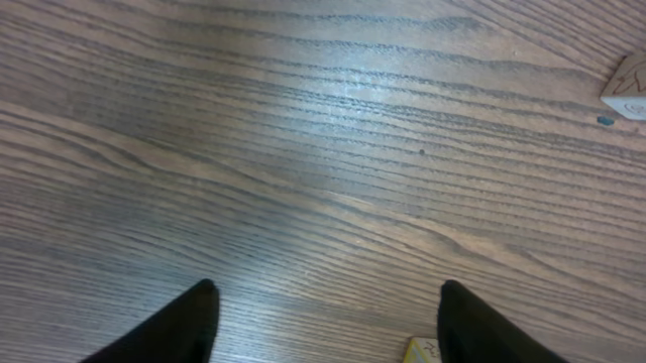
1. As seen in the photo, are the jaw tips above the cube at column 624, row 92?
no
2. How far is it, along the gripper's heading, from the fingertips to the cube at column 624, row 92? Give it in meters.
approximately 0.129 m
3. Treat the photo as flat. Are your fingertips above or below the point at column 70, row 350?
above
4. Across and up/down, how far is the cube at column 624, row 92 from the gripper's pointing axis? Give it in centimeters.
18.0 cm to the right, 3.5 cm up
